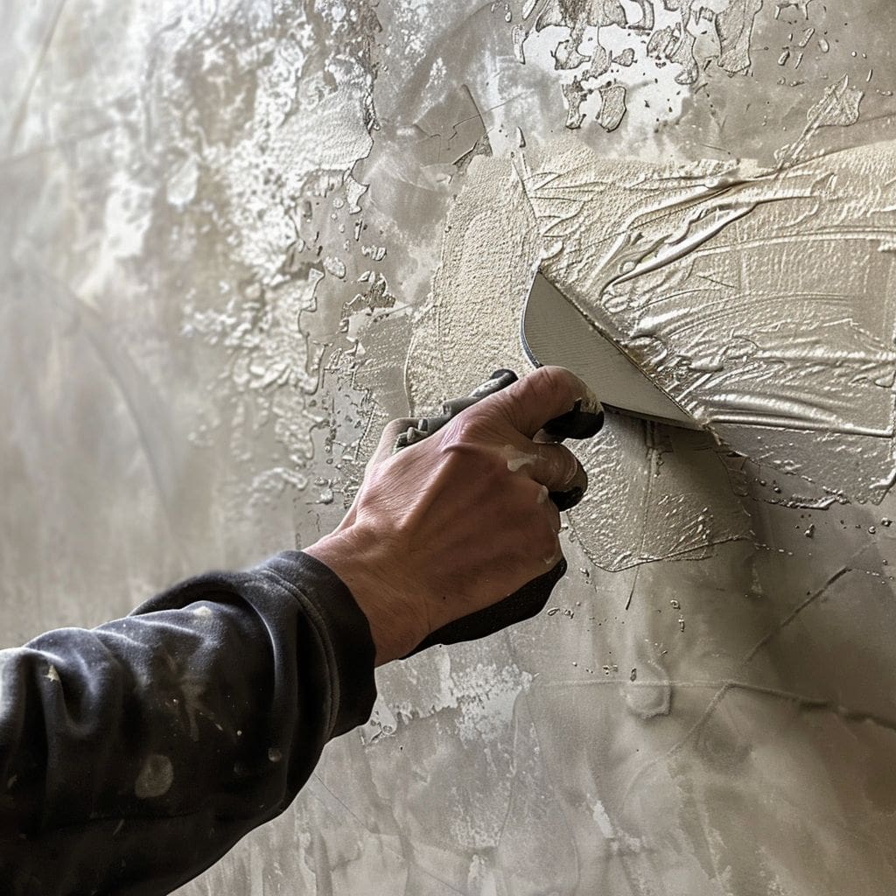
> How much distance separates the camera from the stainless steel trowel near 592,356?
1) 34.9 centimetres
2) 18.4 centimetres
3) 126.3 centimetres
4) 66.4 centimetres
4
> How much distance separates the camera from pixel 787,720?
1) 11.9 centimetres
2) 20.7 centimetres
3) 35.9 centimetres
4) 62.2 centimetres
4
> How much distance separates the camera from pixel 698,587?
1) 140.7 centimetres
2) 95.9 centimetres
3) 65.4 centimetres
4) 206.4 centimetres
3
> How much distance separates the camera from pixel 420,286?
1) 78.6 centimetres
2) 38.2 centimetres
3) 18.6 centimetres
1
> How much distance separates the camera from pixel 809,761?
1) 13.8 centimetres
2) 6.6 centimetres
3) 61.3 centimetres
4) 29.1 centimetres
3
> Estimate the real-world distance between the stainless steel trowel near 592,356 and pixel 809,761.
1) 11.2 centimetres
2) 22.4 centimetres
2
